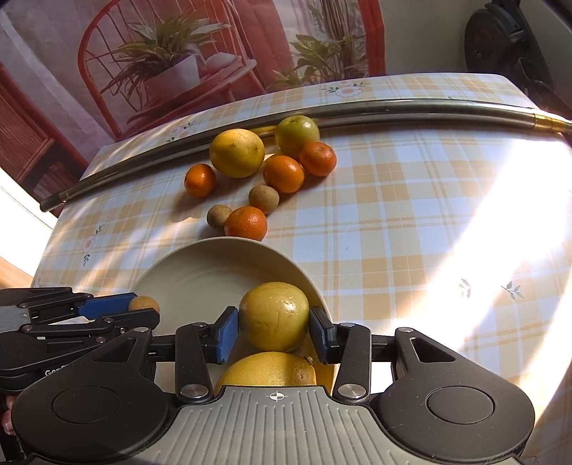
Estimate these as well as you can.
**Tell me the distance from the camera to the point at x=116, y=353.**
Looks like 7.1 cm.

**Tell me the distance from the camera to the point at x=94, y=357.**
6.3 cm, roughly.

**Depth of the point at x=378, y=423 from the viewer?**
The point at x=378, y=423 sits about 4.5 cm away.

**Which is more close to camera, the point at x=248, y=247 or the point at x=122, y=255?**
It's the point at x=248, y=247.

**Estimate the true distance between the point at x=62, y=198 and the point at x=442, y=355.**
It comes to 65.2 cm.

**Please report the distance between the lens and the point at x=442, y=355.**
It's 6.7 cm away.

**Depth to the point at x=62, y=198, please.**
44.0 cm or so.

